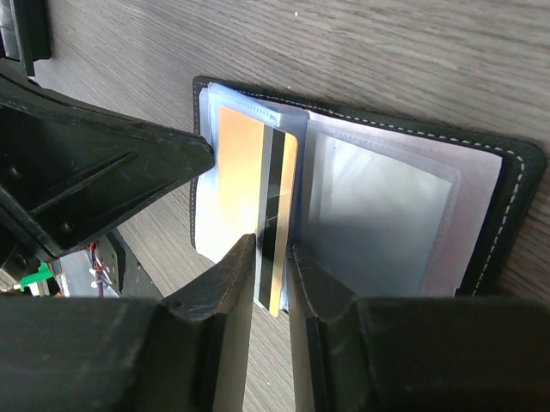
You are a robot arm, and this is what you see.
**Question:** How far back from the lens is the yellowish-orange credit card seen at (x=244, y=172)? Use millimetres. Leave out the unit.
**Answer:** 152

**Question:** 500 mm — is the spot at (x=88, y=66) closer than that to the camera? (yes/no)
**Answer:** Yes

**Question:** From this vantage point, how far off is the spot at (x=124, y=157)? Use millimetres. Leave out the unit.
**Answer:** 147

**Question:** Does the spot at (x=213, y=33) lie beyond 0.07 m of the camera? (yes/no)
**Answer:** Yes

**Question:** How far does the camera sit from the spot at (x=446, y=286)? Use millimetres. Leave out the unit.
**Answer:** 103

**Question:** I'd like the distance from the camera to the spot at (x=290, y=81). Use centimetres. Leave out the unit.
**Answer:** 13.3

